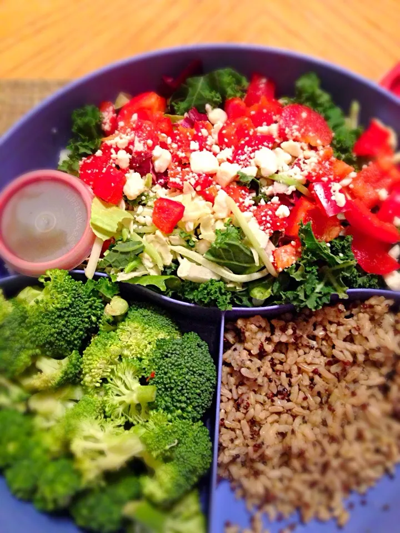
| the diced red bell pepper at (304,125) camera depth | 13.9 inches |
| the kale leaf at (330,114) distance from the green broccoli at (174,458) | 8.1 inches |
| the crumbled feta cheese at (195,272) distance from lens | 13.2 inches |
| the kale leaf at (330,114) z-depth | 14.3 inches |
